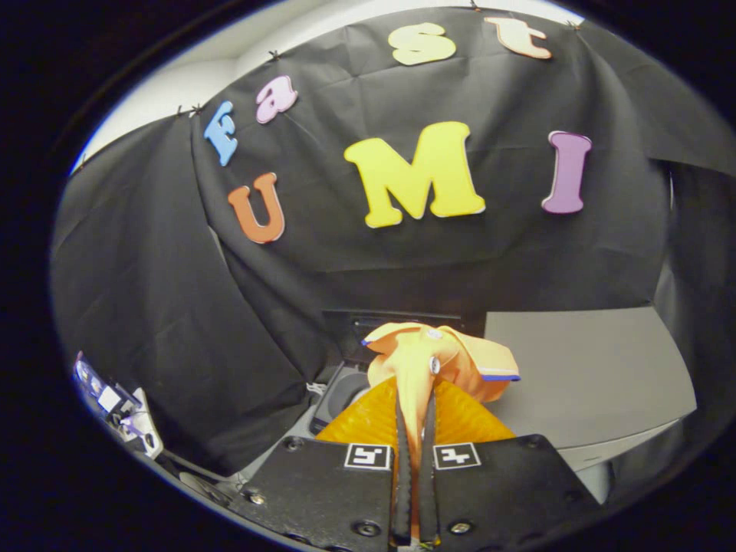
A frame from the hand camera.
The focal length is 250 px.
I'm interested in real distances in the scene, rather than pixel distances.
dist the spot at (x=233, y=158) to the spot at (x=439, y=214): 0.892m.
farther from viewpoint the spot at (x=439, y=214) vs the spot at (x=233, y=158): The spot at (x=233, y=158).
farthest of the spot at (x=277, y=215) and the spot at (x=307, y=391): The spot at (x=307, y=391).
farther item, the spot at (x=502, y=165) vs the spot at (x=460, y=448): The spot at (x=502, y=165).
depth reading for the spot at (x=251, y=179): 0.837m.
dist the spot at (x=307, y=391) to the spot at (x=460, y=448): 1.614m.
